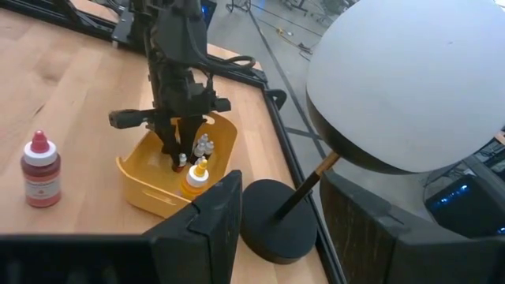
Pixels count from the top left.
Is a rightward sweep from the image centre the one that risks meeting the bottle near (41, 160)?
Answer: No
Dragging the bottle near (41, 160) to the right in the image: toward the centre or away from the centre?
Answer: Toward the centre
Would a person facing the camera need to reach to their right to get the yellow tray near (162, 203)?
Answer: Yes
